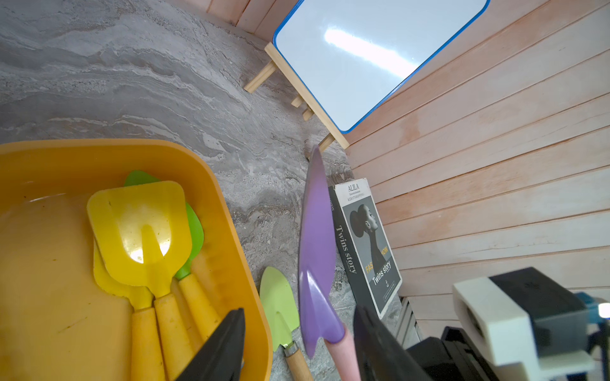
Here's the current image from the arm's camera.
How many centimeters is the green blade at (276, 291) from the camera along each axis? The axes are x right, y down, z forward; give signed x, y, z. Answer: (-3.3, 13.1, 30.8)
